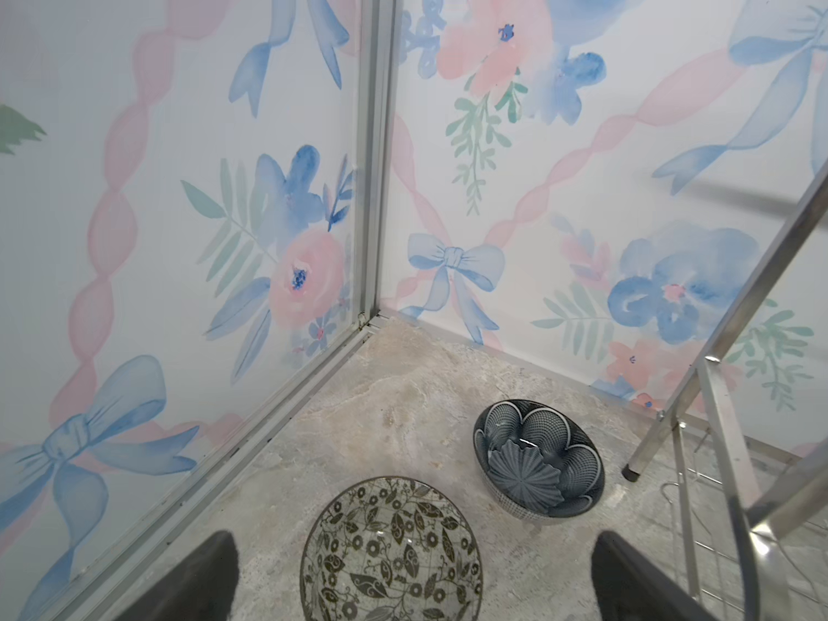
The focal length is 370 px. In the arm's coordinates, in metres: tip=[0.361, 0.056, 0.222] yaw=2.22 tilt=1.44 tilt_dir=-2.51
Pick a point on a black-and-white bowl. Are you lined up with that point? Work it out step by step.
Black-and-white bowl: at (390, 576)
Where the gripper would land if lowered vertically: below the picture
Offset right in the picture ≈ 0.009 m
Offset up in the picture ≈ 0.089 m
Picture right, in the arm's axes = (cos(yaw), sin(yaw)) = (cos(2.22), sin(2.22)) = (-0.605, 0.797)
Picture up, in the arm's axes = (-sin(yaw), cos(yaw)) = (-0.797, -0.605)
Move = offset right × picture right + offset up × picture up = 0.009 × (-0.605, 0.797) + 0.089 × (-0.797, -0.605) = (-0.076, -0.047) m
New position = tip + move = (0.361, 0.056) + (-0.076, -0.047) = (0.285, 0.009) m
Length of the move = √((-0.076)² + (-0.047)²) = 0.089 m
Lined up (within 0.02 m)? 0.089 ≥ 0.02, so no
